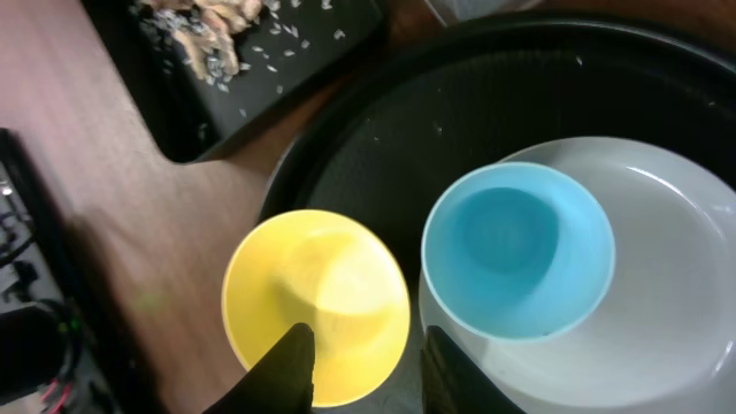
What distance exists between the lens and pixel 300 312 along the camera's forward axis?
0.276 meters

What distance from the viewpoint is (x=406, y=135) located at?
258 millimetres

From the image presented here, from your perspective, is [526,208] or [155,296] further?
[155,296]

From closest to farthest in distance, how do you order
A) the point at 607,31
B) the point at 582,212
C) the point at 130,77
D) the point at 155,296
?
the point at 582,212, the point at 607,31, the point at 130,77, the point at 155,296

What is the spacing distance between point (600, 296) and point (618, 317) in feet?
0.338

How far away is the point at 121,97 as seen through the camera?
320 mm

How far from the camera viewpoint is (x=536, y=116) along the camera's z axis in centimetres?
23.8

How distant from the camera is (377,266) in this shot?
25.1 cm

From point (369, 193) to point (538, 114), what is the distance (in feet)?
0.400

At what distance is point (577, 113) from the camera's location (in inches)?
9.13

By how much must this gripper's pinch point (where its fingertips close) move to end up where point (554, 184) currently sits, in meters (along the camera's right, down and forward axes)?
(0.086, -0.044, 0.073)

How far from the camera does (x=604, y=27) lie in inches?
8.31

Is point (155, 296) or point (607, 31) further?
point (155, 296)

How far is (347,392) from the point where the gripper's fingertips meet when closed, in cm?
15.2

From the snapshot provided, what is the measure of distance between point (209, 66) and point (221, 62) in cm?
1.1

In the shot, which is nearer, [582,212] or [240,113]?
[582,212]

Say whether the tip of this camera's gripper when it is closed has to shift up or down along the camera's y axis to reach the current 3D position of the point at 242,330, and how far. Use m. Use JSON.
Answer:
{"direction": "down", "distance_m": 0.047}

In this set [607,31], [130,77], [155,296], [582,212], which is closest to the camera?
[582,212]

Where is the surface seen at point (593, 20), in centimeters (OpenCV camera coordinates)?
(13.1, -10.6, 21.1)

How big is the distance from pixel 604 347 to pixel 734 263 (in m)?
0.083

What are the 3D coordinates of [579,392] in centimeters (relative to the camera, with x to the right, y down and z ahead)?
(13.5, 11.8, 23.3)

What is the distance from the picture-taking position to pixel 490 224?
238 millimetres

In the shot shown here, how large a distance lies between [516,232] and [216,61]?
0.254 metres

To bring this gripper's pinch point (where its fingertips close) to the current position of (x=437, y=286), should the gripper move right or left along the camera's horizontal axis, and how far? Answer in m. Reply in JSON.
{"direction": "right", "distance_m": 0.034}

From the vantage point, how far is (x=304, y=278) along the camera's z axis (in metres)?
0.274

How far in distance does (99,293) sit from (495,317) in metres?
0.339

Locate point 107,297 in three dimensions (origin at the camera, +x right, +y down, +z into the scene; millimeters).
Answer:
(-230, 82, 330)
